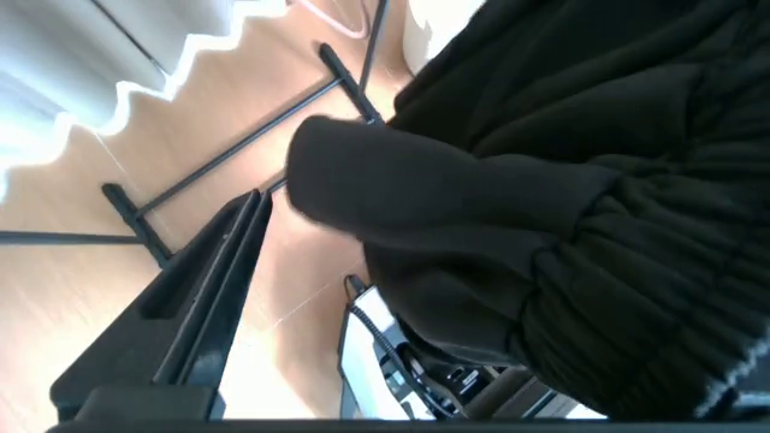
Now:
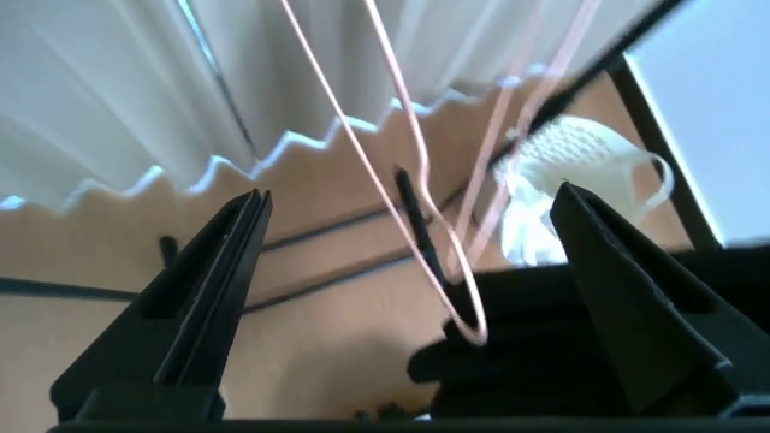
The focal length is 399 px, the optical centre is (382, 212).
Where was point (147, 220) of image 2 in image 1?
[81, 174]
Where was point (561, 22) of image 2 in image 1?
out of view
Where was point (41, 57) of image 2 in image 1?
out of view
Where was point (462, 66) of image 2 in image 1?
out of view
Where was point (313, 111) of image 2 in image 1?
[206, 5]
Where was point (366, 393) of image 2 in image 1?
[356, 266]
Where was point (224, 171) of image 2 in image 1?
[137, 98]
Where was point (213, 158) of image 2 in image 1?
[119, 86]
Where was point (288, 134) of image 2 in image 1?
[189, 38]
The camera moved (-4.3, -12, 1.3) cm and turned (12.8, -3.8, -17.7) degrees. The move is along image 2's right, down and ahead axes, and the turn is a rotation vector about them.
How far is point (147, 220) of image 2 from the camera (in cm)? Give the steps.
Match in image 1: (81, 174)
Lens distortion: small
Corrected for the turn = (81, 174) rotated by (-12.8, 3.8, 17.7) degrees = (136, 181)
Parallax in y = 181 - 220 = -39 px
Pixels from centre = 181 - 212 = -31 px
Depth = (focal length * move down - pixels from centre * move ahead) / parallax = (399 * (-12) - (-31) * 1.3) / (-39) = (-4788 - (-40.3)) / (-39) = -4747.7 / (-39) = 121.7 cm
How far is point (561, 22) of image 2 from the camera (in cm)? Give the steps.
Match in image 1: out of view, so can't triangulate
Depth: about 117.6 cm
